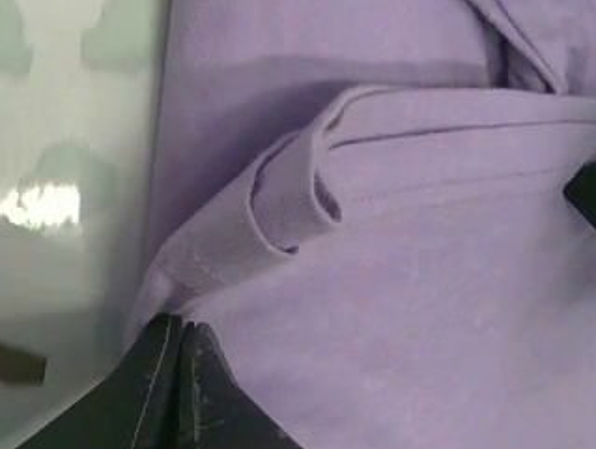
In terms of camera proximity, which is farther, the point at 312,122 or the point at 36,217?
the point at 312,122

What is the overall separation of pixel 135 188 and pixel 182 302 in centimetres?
2.5

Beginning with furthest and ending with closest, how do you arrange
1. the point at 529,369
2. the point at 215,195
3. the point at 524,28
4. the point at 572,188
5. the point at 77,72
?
the point at 529,369 → the point at 572,188 → the point at 524,28 → the point at 215,195 → the point at 77,72

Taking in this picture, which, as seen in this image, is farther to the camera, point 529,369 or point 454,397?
point 529,369

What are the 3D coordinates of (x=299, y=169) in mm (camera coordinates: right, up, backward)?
(0, 11, -144)

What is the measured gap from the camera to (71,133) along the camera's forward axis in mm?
126

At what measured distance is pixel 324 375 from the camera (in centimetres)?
18.5

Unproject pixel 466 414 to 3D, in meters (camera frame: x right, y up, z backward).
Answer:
(0.053, -0.061, -0.240)

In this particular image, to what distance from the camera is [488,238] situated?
0.216 metres

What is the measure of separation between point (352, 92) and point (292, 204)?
0.106ft

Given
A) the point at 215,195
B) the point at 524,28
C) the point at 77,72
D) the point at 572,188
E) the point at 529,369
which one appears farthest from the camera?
the point at 529,369

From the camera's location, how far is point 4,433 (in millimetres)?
134

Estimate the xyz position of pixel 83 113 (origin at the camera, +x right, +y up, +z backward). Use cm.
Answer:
(-3.8, 2.0, -12.6)

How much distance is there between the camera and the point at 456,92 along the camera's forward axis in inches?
7.25

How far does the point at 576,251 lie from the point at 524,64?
7.7 cm

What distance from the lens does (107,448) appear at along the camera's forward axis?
81 mm

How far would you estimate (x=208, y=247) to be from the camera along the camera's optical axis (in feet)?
0.465

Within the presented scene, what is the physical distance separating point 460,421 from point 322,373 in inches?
3.00

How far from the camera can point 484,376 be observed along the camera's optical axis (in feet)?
0.792

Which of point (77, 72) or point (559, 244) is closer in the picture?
point (77, 72)

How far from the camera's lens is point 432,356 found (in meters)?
0.216

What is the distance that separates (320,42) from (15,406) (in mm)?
97
